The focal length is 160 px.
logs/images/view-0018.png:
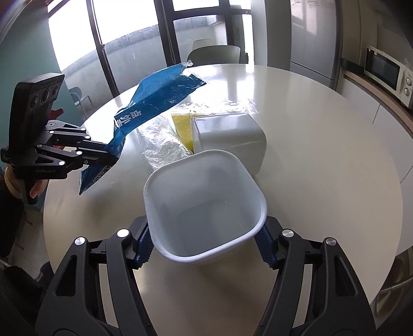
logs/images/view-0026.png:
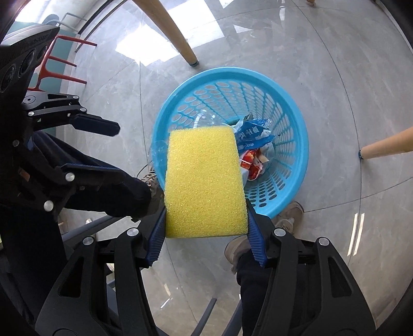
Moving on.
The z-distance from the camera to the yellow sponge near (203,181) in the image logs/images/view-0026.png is 10.6 centimetres.
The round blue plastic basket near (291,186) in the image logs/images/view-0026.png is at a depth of 18.8 centimetres.
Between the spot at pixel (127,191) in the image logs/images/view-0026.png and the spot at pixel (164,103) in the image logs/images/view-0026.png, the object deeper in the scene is the spot at pixel (127,191) in the image logs/images/view-0026.png.
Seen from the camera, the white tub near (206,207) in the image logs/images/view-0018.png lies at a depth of 12.5 centimetres.
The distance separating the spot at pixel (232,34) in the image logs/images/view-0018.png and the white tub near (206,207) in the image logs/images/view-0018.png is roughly 203.5 centimetres.
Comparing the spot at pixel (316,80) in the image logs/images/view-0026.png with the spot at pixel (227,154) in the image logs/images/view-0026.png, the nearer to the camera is the spot at pixel (227,154) in the image logs/images/view-0026.png.
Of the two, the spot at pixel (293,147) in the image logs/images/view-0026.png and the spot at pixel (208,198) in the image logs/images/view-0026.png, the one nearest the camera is the spot at pixel (208,198) in the image logs/images/view-0026.png.
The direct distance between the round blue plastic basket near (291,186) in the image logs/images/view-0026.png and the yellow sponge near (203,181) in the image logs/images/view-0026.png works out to 14.2 centimetres.
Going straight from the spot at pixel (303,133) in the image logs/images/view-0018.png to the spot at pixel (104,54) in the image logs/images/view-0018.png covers 225.4 centimetres.
